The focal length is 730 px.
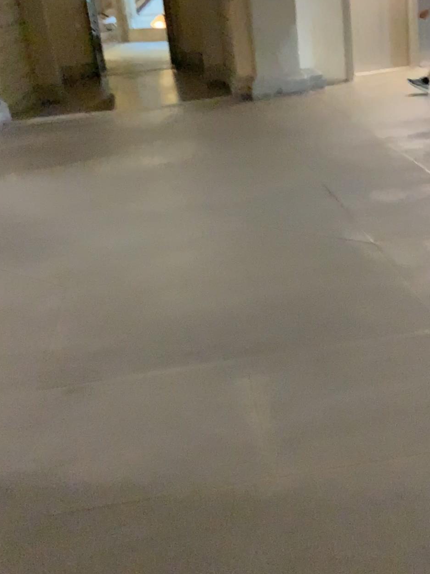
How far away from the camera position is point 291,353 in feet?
9.33

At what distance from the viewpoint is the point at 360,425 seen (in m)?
2.34

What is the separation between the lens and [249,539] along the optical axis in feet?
6.40

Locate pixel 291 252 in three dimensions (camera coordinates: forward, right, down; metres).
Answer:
(3.80, 0.40, -0.18)

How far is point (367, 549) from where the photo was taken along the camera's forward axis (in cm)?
186

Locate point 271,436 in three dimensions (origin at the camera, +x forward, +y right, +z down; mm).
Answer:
(2356, 178, 469)

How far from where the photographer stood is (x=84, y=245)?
429 cm

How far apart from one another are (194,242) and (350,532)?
242 cm

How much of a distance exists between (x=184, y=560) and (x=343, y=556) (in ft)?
1.31

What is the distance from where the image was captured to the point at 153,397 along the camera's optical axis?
8.73ft

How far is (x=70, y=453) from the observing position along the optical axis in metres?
2.41

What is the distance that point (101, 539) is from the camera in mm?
2030

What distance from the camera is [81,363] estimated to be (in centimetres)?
297

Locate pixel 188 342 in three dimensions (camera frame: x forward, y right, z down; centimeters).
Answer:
(303, -11, 23)
